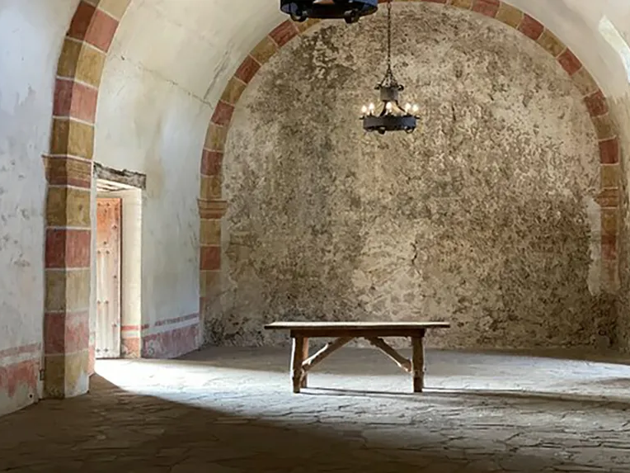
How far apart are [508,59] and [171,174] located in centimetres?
421

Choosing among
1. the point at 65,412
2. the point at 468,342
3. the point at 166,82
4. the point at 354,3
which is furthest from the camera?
the point at 468,342

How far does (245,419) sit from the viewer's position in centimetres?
598

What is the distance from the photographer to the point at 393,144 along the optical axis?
426 inches

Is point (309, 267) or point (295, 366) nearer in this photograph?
point (295, 366)

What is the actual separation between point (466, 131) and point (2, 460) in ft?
23.9

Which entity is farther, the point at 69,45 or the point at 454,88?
the point at 454,88

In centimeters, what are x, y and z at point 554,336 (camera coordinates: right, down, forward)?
(282, 117, 1050)

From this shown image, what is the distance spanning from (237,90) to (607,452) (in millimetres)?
7124

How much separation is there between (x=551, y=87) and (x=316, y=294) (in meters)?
3.74

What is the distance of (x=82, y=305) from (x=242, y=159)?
429cm

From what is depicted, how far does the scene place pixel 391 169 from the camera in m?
10.8

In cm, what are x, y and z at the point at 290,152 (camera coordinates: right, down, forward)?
(-30, -103, 1095)

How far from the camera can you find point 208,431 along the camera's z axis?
558 centimetres

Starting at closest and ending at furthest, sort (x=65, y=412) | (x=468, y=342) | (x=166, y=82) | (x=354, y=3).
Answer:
(x=354, y=3) → (x=65, y=412) → (x=166, y=82) → (x=468, y=342)

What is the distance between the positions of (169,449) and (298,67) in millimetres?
6770

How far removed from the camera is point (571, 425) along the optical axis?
5.71 metres

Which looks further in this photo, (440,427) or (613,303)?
(613,303)

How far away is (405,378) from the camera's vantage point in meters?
8.06

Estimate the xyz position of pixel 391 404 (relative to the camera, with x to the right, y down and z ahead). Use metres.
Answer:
(0.56, 1.23, 6.58)

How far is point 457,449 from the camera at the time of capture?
499 centimetres

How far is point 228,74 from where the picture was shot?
419 inches

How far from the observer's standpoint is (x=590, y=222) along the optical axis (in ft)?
34.5
